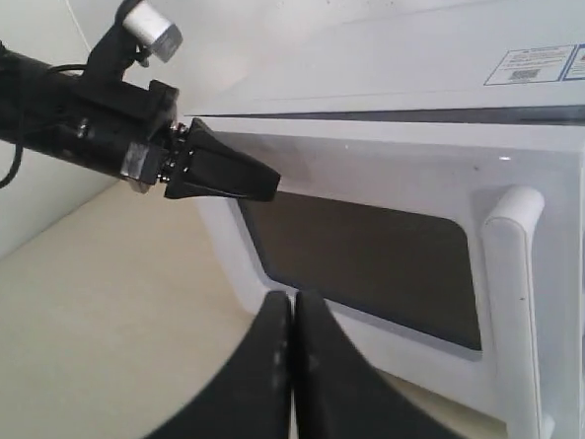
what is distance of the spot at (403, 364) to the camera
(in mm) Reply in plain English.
The spot at (403, 364) appears at a camera distance of 451 mm.
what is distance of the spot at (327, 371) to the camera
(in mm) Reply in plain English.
The spot at (327, 371) appears at a camera distance of 81 mm.
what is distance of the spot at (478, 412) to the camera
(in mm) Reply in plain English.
The spot at (478, 412) appears at a camera distance of 416 mm.
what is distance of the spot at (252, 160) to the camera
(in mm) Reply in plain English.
The spot at (252, 160) appears at a camera distance of 363 mm.
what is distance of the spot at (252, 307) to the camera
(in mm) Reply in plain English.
The spot at (252, 307) appears at a camera distance of 574 mm.
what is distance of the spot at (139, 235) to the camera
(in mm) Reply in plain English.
The spot at (139, 235) appears at a camera distance of 870 mm.
